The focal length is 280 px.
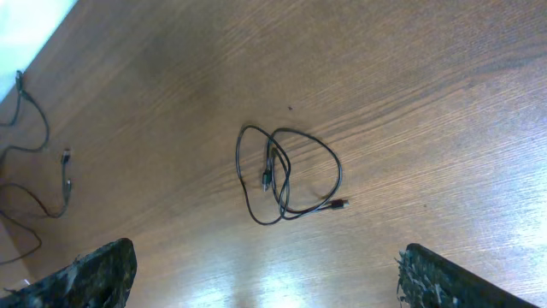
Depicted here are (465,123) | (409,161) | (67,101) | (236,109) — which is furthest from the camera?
(67,101)

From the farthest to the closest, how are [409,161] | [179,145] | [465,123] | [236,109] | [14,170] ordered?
[14,170]
[179,145]
[236,109]
[409,161]
[465,123]

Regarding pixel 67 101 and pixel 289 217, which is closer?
pixel 289 217

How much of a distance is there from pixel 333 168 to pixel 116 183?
435mm

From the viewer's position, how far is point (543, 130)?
272 millimetres

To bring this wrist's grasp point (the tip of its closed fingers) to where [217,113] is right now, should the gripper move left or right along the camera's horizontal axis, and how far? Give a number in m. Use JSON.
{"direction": "left", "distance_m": 0.081}

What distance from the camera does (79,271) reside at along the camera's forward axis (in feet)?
0.225

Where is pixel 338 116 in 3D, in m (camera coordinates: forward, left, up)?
(0.348, -0.085, 0.046)

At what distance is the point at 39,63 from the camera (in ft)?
1.862

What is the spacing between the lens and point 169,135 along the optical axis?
468 mm

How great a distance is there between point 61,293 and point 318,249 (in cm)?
37.5

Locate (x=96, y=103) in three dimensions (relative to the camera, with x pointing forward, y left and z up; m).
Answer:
(0.525, 0.334, 0.095)

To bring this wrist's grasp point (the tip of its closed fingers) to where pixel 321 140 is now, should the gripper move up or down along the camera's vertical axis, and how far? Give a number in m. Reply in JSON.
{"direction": "up", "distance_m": 0.052}

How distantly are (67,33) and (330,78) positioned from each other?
1.657 feet

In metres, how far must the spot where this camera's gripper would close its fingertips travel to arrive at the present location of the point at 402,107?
0.283

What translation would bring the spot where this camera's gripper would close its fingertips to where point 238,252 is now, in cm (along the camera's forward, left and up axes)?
(36.9, 5.4, -13.1)

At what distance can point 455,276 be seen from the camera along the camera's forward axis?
0.225 feet

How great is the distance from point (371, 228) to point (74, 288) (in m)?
0.353

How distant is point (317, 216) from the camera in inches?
15.39

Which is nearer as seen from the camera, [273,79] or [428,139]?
[428,139]

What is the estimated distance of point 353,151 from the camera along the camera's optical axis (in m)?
0.351

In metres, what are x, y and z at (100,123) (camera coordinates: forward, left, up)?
(0.532, 0.330, 0.058)

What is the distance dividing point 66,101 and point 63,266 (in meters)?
0.442

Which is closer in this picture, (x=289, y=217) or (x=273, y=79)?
(x=273, y=79)

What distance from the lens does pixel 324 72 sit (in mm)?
344

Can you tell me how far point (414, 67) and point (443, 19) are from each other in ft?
0.170

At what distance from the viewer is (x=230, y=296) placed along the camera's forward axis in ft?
1.623
